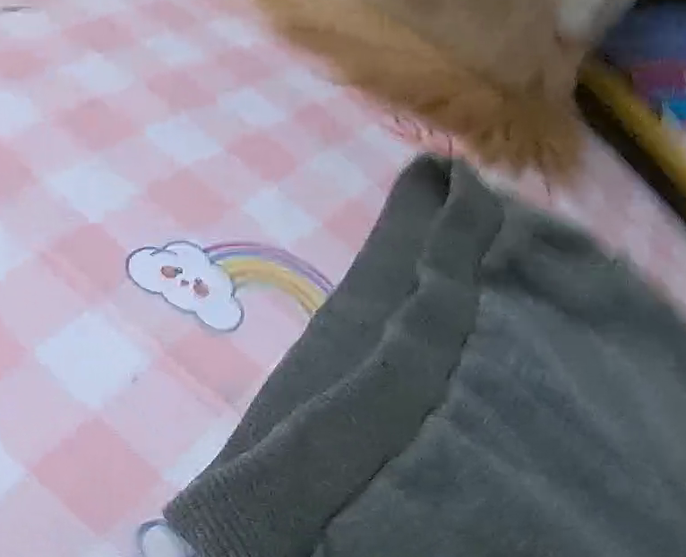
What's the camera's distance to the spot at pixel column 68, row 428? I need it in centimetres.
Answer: 16.4 cm
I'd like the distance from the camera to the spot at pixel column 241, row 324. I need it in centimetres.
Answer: 21.7 cm
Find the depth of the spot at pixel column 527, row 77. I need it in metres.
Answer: 0.412 m
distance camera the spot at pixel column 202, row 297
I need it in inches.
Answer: 8.5 in
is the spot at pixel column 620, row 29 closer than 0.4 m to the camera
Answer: no
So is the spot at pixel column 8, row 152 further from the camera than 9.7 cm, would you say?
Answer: yes
